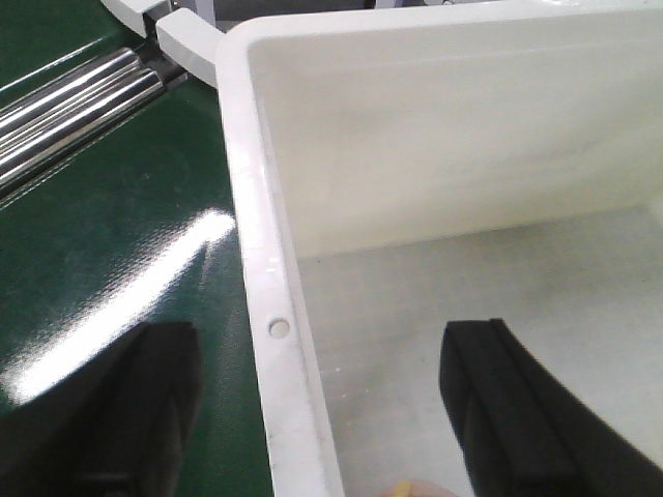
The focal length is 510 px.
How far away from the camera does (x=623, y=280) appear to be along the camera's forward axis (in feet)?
1.414

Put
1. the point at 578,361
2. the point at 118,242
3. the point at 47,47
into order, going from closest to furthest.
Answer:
the point at 578,361
the point at 118,242
the point at 47,47

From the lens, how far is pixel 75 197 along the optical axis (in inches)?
17.63

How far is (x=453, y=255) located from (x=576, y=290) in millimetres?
103

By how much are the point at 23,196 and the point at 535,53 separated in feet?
1.350

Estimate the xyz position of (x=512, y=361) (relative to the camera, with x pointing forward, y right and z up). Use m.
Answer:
(0.093, 0.035, -0.024)

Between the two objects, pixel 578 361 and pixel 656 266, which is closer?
pixel 578 361

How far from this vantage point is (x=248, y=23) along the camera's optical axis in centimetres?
24.2

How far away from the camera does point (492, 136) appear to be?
0.329 meters

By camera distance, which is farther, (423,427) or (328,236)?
(328,236)

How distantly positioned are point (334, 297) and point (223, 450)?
0.134m

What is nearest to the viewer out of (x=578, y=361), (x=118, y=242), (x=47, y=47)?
(x=578, y=361)

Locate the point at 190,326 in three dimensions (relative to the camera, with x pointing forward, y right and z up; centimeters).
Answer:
(10.7, -2.6, -2.1)

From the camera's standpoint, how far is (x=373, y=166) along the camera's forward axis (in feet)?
1.083

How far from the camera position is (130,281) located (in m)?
0.411

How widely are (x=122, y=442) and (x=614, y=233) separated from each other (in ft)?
1.557

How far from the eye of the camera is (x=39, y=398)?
0.081 m

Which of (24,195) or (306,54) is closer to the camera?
(306,54)

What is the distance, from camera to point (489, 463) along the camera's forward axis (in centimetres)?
8.3

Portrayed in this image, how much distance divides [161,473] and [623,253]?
0.460 metres

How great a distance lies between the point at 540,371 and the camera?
0.092 m

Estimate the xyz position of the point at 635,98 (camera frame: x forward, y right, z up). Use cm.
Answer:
(32.7, 20.2, 8.2)

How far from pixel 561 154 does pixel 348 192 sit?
15.5cm
